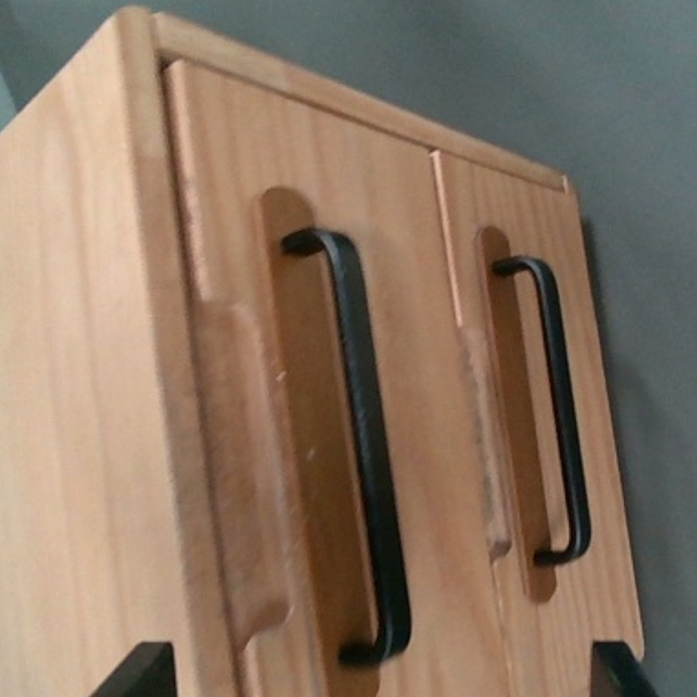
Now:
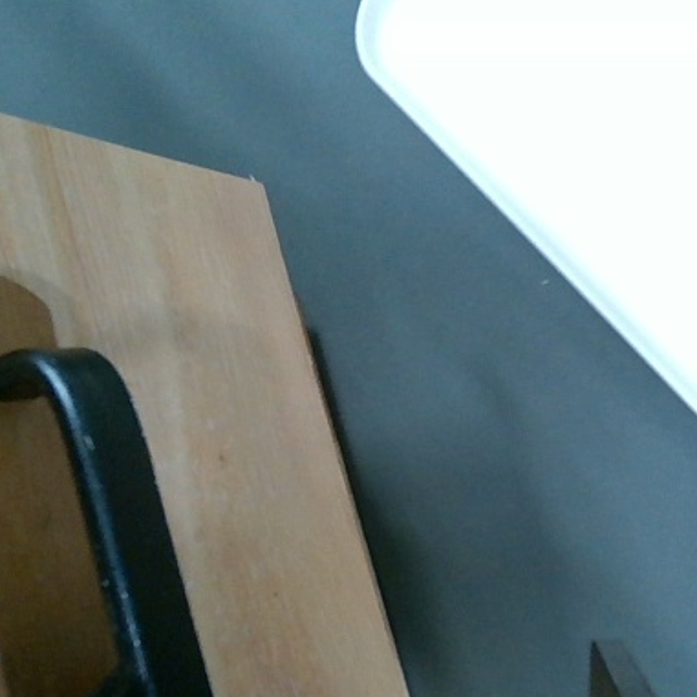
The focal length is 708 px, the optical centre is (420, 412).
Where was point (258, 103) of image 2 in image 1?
[567, 7]
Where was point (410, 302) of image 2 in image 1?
[696, 195]
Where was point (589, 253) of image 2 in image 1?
out of view
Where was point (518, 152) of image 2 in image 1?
out of view
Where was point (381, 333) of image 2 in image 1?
[660, 223]
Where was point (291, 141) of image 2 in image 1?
[596, 43]
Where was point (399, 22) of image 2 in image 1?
out of view
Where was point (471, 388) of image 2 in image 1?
out of view
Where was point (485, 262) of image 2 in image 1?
out of view
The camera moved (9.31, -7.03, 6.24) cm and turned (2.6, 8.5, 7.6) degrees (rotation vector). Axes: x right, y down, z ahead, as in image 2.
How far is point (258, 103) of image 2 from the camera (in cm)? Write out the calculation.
In image 1: (567, 7)
Lens distortion: small
With the camera's turn undone = (567, 7) rotated by (-2.6, -8.5, -7.6) degrees = (408, 45)
Disparity in x = 408 - 258 = 150 px
Pixels from centre = 408 - 420 = -12 px
Depth = (focal length * move right - pixels from centre * move ahead) / disparity = (708 * 9.31 - (-12) * 6.24) / 150 = (6591.48 - (-74.88)) / 150 = 6666.36 / 150 = 44.4 cm
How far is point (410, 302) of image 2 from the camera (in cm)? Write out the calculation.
In image 1: (696, 195)
Lens distortion: small
With the camera's turn undone = (696, 195) rotated by (-2.6, -8.5, -7.6) degrees = (552, 212)
Disparity in x = 552 - 410 = 142 px
Pixels from centre = 552 - 420 = 132 px
Depth = (focal length * move right - pixels from centre * move ahead) / disparity = (708 * 9.31 - 132 * 6.24) / 142 = (6591.48 - 823.68) / 142 = 5767.8 / 142 = 40.6 cm
